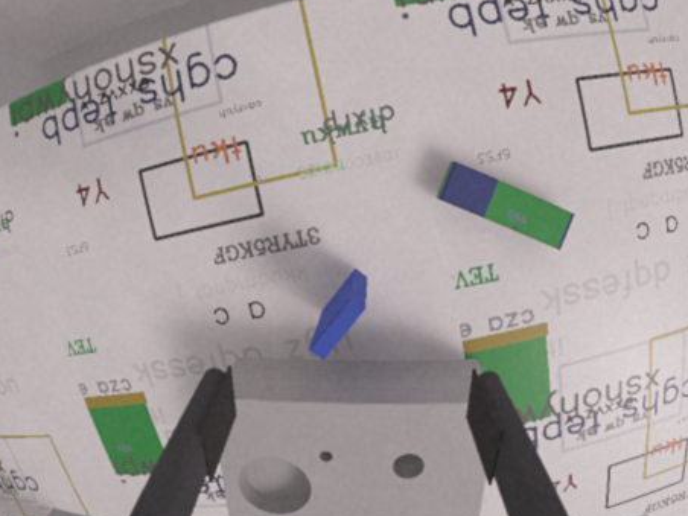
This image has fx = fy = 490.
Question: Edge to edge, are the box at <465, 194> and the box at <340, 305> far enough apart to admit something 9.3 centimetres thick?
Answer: No

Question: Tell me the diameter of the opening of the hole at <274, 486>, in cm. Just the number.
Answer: 3.5

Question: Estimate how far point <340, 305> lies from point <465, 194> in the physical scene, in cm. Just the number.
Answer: 7.3

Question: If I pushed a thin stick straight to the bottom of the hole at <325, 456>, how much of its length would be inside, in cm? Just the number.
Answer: 0.6

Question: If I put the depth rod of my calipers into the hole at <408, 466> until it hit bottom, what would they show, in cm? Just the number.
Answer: 1.2

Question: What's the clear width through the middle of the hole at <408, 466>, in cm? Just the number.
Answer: 1.4

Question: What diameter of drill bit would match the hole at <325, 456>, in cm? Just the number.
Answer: 0.6

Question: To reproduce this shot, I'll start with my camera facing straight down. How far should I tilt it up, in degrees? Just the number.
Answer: 12

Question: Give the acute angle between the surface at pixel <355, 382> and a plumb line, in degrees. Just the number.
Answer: 0

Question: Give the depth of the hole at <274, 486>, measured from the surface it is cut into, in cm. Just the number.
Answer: 1.2

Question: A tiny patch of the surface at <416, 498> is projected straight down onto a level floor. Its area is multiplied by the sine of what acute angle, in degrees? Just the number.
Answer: 90

